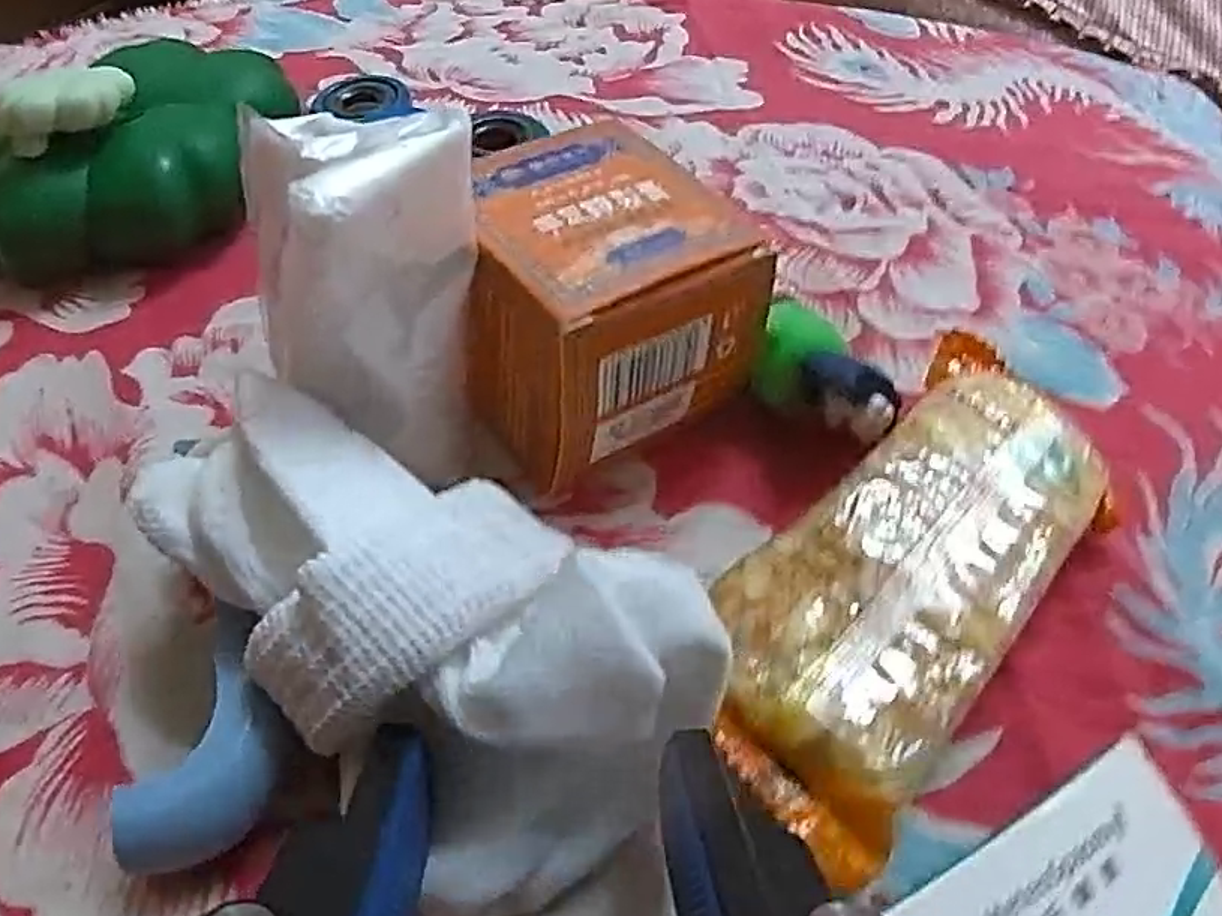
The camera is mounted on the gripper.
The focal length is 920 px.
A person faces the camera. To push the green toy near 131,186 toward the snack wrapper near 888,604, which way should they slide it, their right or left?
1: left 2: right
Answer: 1
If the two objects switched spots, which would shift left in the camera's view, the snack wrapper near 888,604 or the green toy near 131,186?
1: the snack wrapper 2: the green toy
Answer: 1
